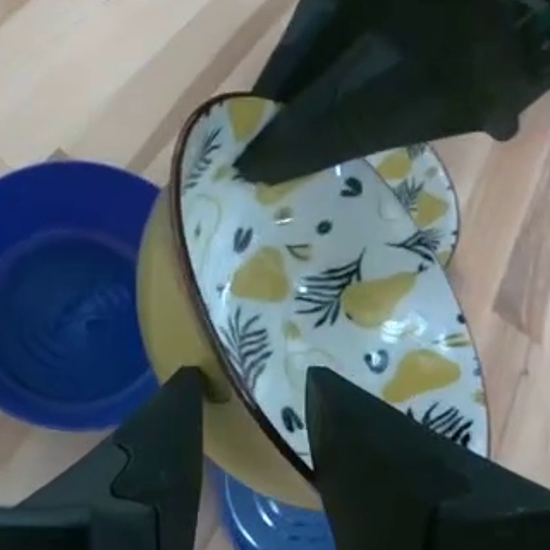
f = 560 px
the blue bowl at <35, 256> L/R of the fingertips	left
the patterned mini bowl at <291, 279> side-to-side offset from the gripper axis	20 millimetres right
fingers to the patterned mini bowl at <291, 279> forward along the tool axis	79 millimetres
fingertip plane to the blue bowl at <35, 256>	161 millimetres
